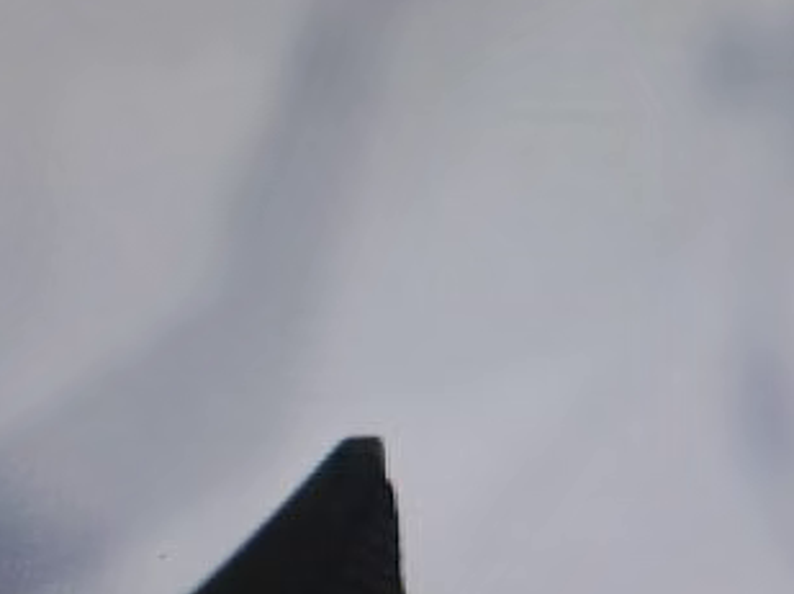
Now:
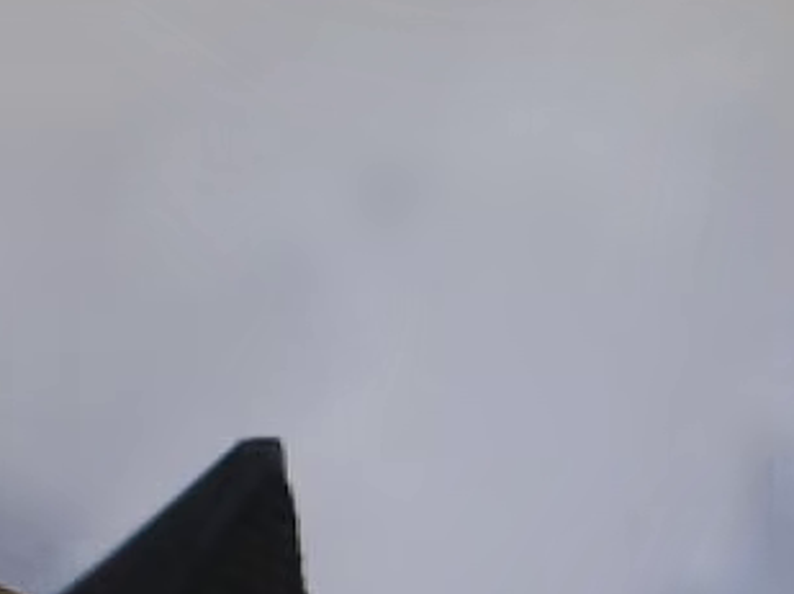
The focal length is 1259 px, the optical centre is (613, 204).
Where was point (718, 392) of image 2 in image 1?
[752, 351]
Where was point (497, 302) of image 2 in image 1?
[489, 264]
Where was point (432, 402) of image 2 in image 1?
[439, 390]
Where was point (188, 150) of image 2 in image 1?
[108, 105]
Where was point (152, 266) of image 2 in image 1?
[104, 253]
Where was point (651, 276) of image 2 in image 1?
[658, 216]
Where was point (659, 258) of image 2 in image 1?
[664, 192]
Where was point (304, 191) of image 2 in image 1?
[248, 145]
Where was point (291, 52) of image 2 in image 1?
out of view
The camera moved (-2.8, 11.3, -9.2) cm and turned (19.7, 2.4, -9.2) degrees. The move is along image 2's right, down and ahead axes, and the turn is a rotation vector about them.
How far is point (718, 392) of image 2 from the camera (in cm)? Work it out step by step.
Same point in image 1: (752, 351)
Lens distortion: small
Without the rotation = (752, 351) rotated by (-19.7, -2.4, 9.2) degrees = (645, 844)
Shift in y = 844 - 392 = 452 px
Pixels from centre = 844 - 204 = 640 px
Depth = (focal length * move down - pixels from centre * move ahead) / shift = (1259 * 11.3 - 640 * (-9.2)) / 452 = (14226.7 - (-5888)) / 452 = 20114.7 / 452 = 44.5 cm
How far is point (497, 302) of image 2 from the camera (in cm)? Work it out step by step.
Same point in image 1: (489, 264)
Lens distortion: small
Without the rotation = (489, 264) rotated by (-19.7, -2.4, 9.2) degrees = (378, 695)
Shift in y = 695 - 302 = 393 px
Pixels from centre = 695 - 204 = 491 px
Depth = (focal length * move down - pixels from centre * move ahead) / shift = (1259 * 11.3 - 491 * (-9.2)) / 393 = (14226.7 - (-4517.2)) / 393 = 18743.9 / 393 = 47.7 cm
